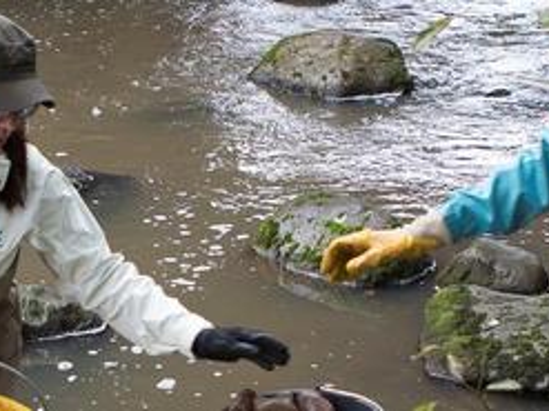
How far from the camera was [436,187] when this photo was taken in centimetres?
862

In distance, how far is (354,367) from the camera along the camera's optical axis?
6369 mm

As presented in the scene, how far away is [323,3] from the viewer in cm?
1357

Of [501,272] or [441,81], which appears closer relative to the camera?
[501,272]

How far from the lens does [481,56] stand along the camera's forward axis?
11.6m

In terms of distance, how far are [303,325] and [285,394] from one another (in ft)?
10.6

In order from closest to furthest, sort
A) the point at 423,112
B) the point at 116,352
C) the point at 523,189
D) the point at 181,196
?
1. the point at 523,189
2. the point at 116,352
3. the point at 181,196
4. the point at 423,112

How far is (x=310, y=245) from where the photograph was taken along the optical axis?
7.34 meters

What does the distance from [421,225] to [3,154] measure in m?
0.72

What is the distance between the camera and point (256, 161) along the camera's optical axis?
9027 mm

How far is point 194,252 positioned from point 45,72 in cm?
375

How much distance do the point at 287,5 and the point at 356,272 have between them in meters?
10.0

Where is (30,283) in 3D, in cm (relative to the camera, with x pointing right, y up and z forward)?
(-82, -26, 701)

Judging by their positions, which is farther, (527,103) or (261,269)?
(527,103)

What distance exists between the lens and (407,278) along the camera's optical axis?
7.21 m

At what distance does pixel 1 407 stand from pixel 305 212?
445cm

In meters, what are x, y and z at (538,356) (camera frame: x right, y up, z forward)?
(0.76, -0.43, 6.08)

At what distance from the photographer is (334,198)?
7.75 meters

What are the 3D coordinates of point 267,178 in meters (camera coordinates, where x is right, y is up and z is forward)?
(-0.03, 0.11, 8.72)

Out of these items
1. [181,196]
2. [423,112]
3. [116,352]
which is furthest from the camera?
[423,112]

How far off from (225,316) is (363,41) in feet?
13.7

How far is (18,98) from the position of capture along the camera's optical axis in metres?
3.29

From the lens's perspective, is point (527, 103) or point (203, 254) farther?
point (527, 103)
